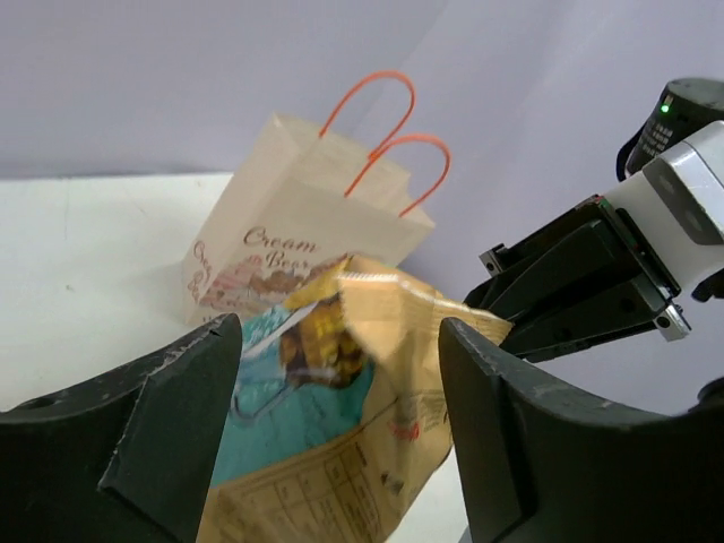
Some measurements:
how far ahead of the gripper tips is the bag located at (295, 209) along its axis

The forward offset of the bag located at (295, 209) from the gripper's fingertips along the approach axis is 25.4 centimeters.

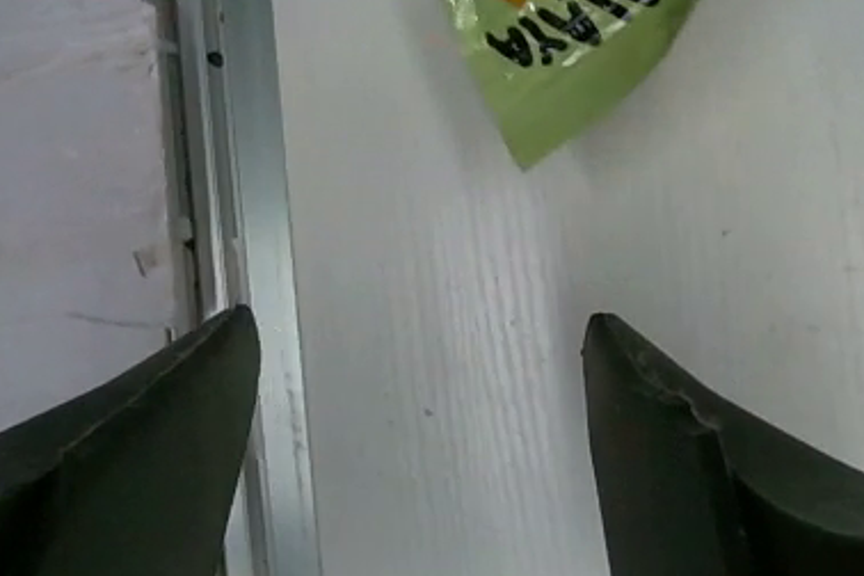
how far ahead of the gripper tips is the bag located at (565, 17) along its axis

The forward offset of the bag located at (565, 17) from the gripper's fingertips along the approach axis is 9.9 centimeters.

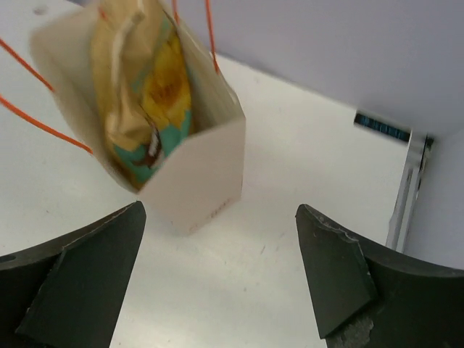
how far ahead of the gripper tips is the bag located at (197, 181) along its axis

The forward offset of the bag located at (197, 181) from the gripper's fingertips along the approach axis is 10.2 centimeters.

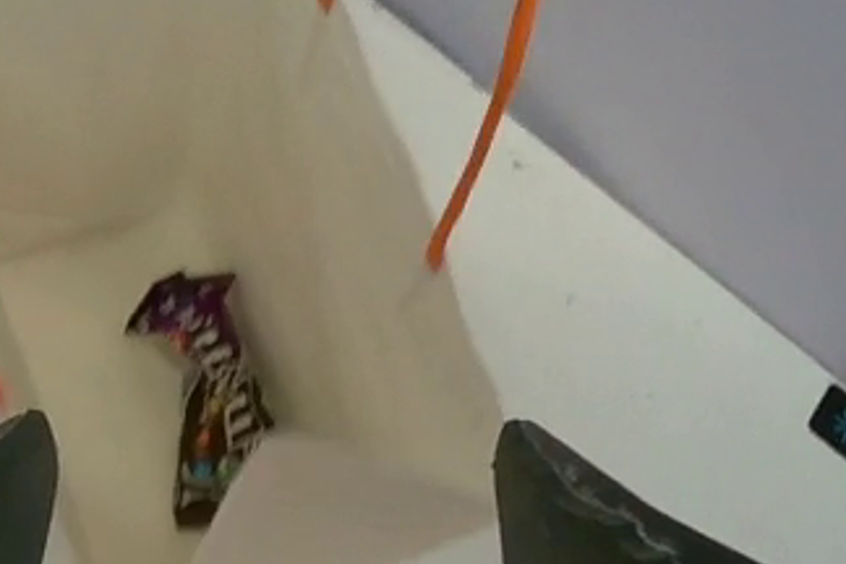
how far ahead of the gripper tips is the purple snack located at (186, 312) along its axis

The forward offset of the purple snack located at (186, 312) from the gripper's fingertips along the approach axis is 21.5 centimeters.

